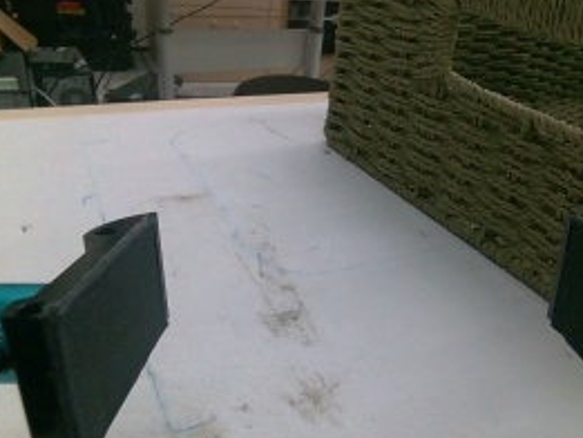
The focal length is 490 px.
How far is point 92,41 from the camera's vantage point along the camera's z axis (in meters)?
2.491

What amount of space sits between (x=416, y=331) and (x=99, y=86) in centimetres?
242.1

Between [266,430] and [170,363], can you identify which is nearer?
[266,430]

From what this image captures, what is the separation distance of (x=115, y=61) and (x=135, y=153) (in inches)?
98.01

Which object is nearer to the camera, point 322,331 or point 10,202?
point 322,331

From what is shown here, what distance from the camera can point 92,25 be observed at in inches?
96.72

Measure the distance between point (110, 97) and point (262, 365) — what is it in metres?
2.137

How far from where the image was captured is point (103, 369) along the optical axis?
0.263 ft

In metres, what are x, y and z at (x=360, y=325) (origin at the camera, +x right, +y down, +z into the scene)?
(0.032, 0.049, 0.219)

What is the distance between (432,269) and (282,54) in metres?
1.750

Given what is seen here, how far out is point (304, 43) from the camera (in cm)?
188.7

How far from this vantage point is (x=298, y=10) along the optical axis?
196.5 centimetres

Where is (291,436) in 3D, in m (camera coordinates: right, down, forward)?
(0.000, 0.077, 0.169)

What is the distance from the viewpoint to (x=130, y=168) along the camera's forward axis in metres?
0.327

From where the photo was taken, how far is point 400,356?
204mm

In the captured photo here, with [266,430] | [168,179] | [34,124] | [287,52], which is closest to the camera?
[266,430]

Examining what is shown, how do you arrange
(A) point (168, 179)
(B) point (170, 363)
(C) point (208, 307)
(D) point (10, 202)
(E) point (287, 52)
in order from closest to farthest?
(B) point (170, 363) < (C) point (208, 307) < (D) point (10, 202) < (A) point (168, 179) < (E) point (287, 52)

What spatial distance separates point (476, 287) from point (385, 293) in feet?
0.169

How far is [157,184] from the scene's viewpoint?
312 mm

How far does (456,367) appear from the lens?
0.659 ft

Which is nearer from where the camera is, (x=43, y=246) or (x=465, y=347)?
(x=465, y=347)

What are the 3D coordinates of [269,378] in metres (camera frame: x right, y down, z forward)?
(-0.009, 0.063, 0.190)

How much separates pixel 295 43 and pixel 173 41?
470 mm
